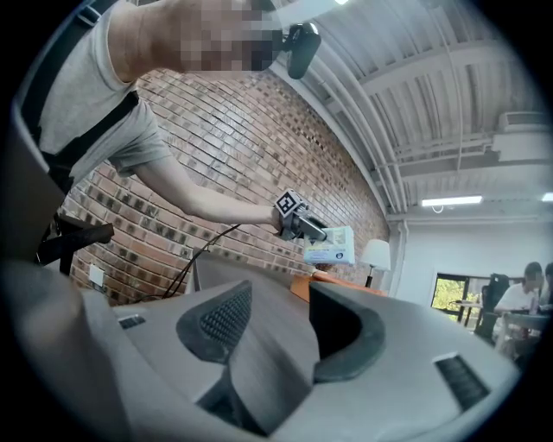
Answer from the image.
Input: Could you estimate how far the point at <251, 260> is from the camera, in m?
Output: ~0.769 m
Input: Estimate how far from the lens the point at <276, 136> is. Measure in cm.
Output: ~84.8 cm
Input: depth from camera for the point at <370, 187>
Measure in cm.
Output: ~181.0 cm
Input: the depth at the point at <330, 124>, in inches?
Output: ~47.5 in
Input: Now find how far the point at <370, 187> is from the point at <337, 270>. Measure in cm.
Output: ~143.1 cm
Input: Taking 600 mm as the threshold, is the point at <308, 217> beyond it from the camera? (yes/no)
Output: No
